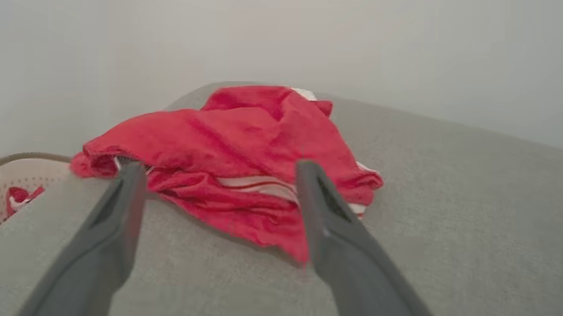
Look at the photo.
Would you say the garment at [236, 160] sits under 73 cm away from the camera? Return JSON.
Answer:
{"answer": true}
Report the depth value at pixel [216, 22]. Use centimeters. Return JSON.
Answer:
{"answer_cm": 70}
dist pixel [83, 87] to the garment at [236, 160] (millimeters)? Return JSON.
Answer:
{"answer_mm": 736}
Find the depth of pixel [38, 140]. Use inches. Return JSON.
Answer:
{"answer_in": 31}
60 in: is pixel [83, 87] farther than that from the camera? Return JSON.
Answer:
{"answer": false}
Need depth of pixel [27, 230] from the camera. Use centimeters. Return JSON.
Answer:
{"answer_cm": 30}
